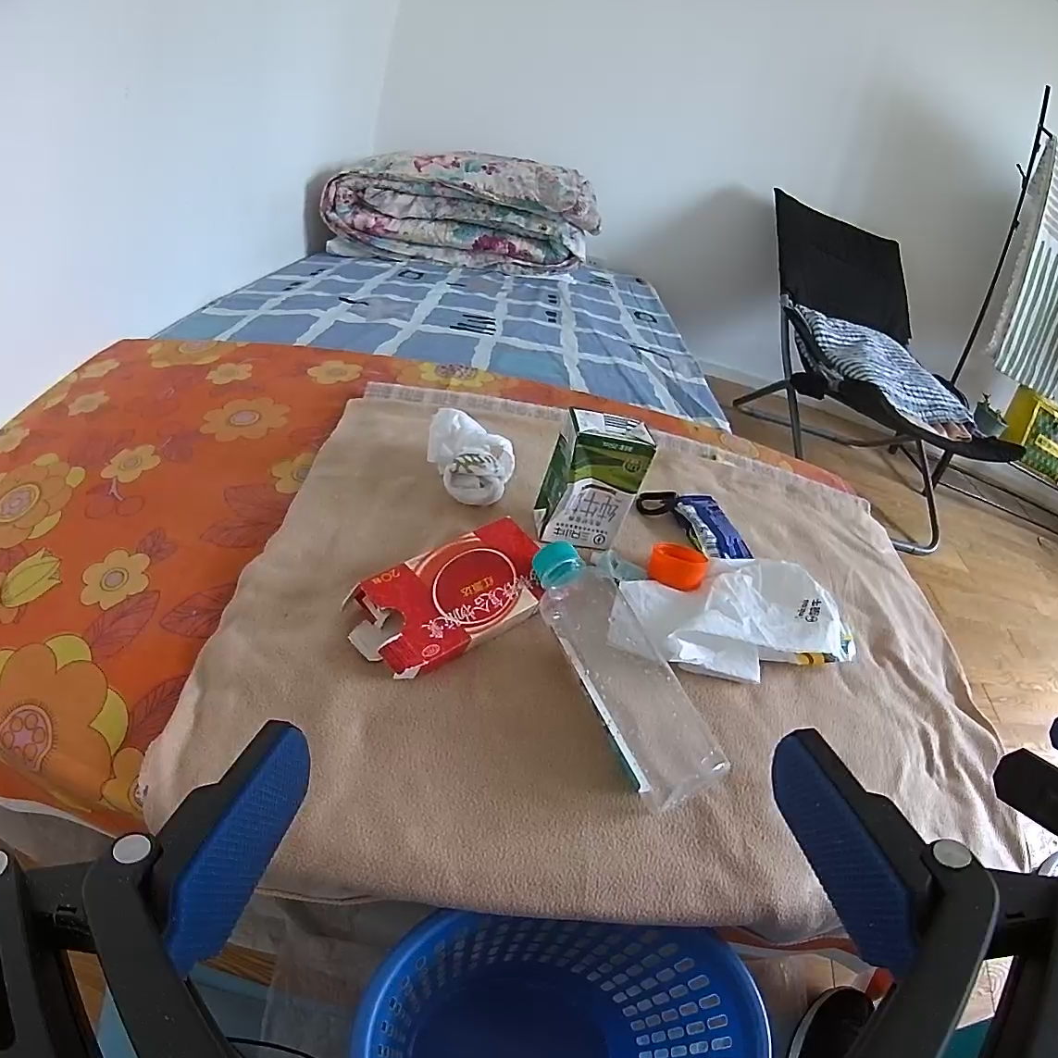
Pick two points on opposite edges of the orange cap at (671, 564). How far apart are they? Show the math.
Actual size ~ 4.5 cm
Edges: (649, 559), (704, 572)
Size in pixels = sqrt((704 - 649)**2 + (572 - 559)**2) = 57 px
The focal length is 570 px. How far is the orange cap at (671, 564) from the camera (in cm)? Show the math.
Distance from the camera = focal length * actual size / size in pixels = 570 * 4.5 / 57 = 45.0 cm
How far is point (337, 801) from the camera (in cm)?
27.8
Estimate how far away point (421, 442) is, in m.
0.543
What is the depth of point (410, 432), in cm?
55.2
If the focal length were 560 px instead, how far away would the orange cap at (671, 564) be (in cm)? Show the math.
Distance from the camera = focal length * actual size / size in pixels = 560 * 4.5 / 57 = 44.2 cm
